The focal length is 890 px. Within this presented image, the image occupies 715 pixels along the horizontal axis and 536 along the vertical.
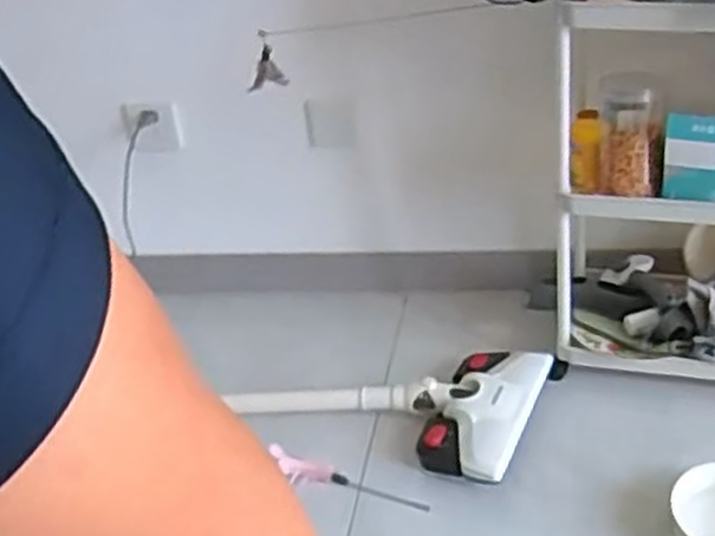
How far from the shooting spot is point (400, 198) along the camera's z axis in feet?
5.322

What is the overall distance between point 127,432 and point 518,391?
44.40 inches

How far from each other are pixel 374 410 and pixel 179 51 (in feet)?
2.933

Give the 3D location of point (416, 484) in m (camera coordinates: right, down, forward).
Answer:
(0.084, 0.300, 1.258)

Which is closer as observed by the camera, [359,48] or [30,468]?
[30,468]

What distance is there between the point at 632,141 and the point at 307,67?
1.902 feet

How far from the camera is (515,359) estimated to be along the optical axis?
4.467 feet

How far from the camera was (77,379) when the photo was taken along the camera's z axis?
8.76 inches

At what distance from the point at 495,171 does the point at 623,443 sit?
53.0 cm

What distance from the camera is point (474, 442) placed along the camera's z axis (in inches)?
49.37

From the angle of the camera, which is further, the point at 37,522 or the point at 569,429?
the point at 569,429

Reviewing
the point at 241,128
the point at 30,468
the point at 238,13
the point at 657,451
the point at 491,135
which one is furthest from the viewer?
the point at 238,13

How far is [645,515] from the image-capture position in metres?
1.134

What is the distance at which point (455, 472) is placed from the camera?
4.119ft

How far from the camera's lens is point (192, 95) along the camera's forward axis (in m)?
1.759

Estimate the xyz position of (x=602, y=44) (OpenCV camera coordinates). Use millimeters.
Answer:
(364, -334, 1283)

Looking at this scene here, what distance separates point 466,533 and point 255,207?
2.478 ft

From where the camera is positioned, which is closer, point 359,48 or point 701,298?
point 701,298

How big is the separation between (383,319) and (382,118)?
0.377 metres

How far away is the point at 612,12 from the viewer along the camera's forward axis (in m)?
1.068

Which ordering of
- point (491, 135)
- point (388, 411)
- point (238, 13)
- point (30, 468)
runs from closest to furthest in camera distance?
point (30, 468) < point (388, 411) < point (491, 135) < point (238, 13)

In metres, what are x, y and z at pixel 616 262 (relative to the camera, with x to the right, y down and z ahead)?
(0.446, -0.008, 1.504)

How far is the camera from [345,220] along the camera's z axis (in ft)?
5.467
